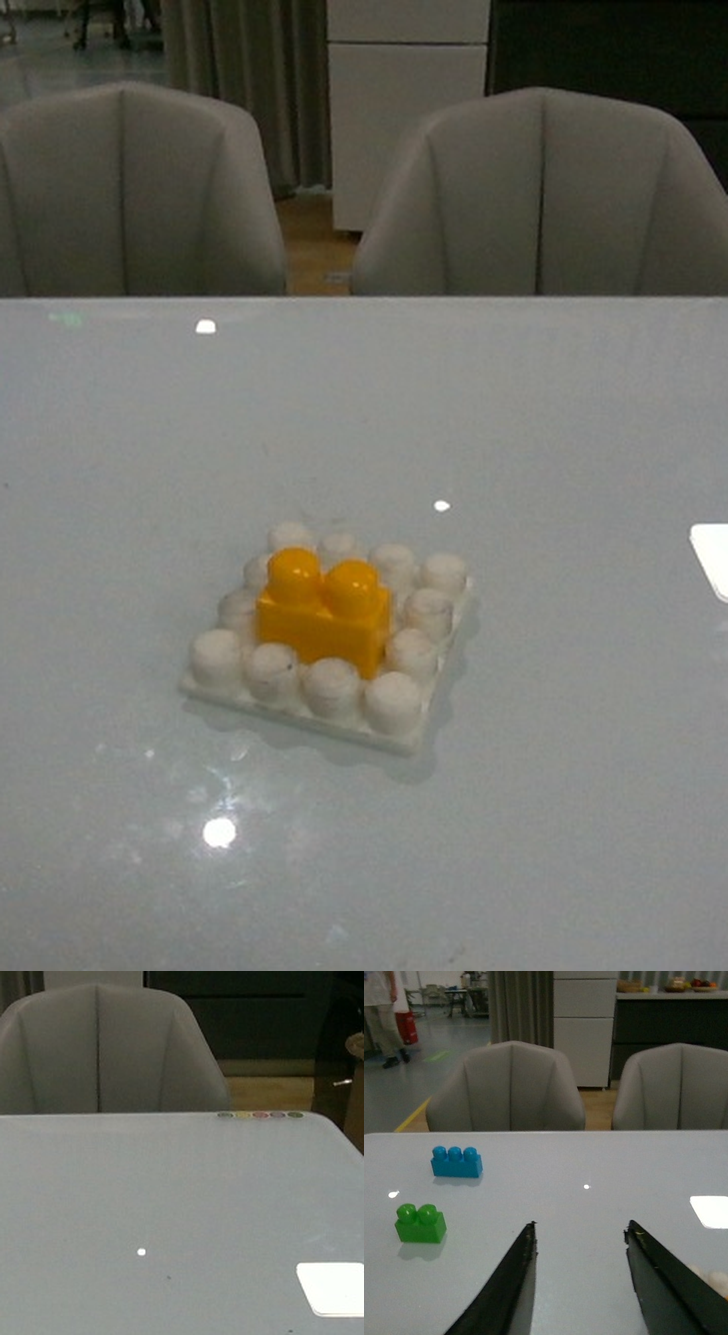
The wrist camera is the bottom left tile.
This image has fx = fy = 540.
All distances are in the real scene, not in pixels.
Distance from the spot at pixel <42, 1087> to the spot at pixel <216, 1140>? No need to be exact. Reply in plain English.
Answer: Straight line: 14 in.
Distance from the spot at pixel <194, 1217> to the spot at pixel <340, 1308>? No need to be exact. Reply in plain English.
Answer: Straight line: 7 in.
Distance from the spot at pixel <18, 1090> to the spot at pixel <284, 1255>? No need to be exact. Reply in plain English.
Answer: Straight line: 24 in.
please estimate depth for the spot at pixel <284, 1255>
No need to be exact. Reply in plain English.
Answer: The spot at pixel <284, 1255> sits about 22 in away.
